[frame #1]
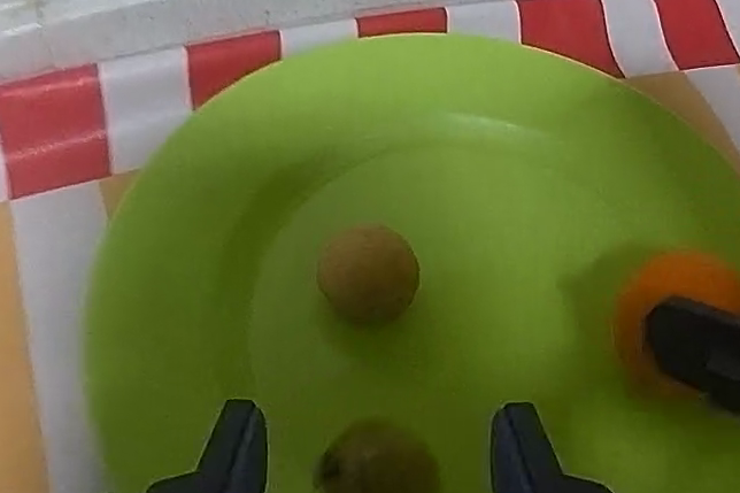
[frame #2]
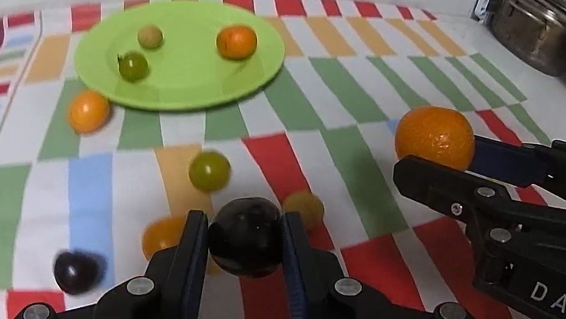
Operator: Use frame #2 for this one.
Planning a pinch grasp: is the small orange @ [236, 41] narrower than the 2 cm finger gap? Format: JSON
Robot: {"answer": false}
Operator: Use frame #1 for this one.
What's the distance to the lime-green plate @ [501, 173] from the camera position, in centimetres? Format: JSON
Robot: {"answer_cm": 23.4}
